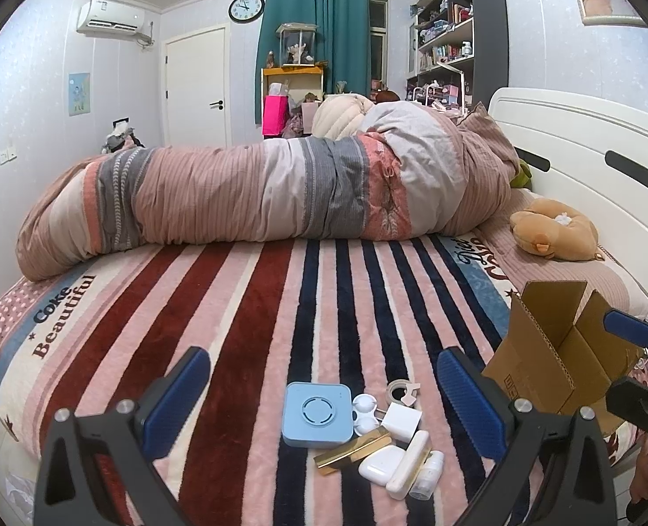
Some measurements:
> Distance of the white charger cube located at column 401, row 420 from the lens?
That's 0.269 m.
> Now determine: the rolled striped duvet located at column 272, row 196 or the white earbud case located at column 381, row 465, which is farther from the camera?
The rolled striped duvet, I'd say.
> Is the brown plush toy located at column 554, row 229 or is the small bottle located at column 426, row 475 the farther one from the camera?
The brown plush toy is deeper.
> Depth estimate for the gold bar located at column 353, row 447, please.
Estimated at 0.245 m.
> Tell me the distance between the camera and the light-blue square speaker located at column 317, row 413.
I'd estimate 0.274 m.
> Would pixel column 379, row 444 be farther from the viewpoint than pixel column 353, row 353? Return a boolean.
False
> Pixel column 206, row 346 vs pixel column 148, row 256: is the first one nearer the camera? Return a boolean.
True
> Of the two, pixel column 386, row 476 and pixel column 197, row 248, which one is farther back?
Pixel column 197, row 248 is further.
